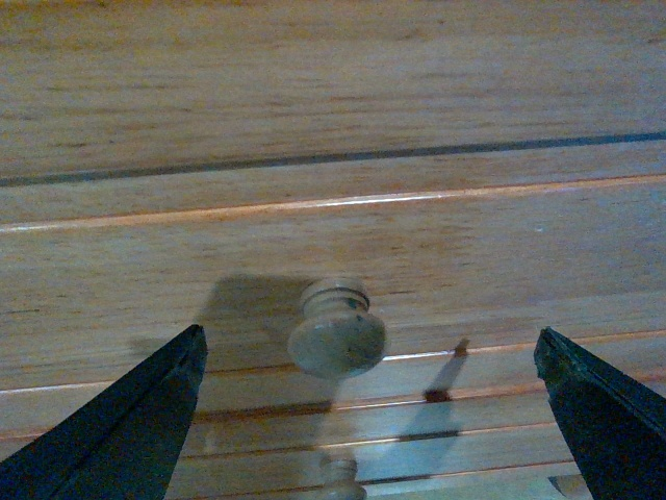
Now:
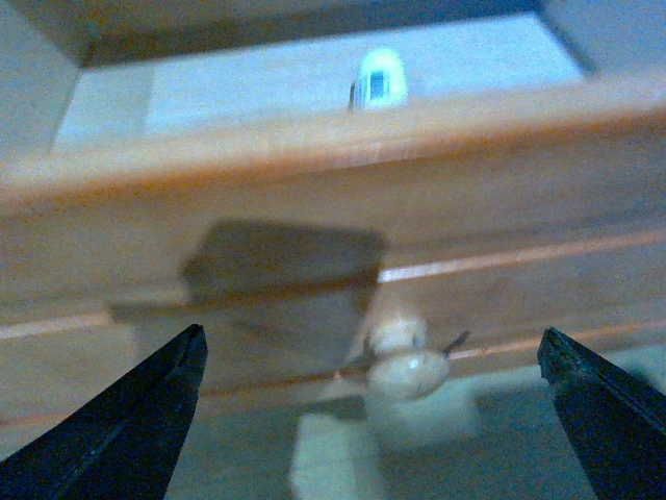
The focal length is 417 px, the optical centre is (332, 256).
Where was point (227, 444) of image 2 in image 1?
out of view
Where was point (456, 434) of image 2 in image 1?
out of view
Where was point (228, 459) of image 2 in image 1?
out of view
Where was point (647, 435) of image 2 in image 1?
on the gripper
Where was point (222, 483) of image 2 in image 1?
out of view
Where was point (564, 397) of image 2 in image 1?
on the gripper
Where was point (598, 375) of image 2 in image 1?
on the gripper
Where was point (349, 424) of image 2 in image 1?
out of view
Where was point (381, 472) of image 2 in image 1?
out of view
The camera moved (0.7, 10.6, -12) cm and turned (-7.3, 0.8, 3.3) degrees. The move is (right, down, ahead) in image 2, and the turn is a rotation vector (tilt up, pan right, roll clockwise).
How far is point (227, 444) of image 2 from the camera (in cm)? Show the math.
Same point in image 1: out of view, so can't triangulate
Estimated depth ~ 39.8 cm
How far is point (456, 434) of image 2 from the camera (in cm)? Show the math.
Same point in image 1: out of view, so can't triangulate
Estimated depth ~ 39.1 cm
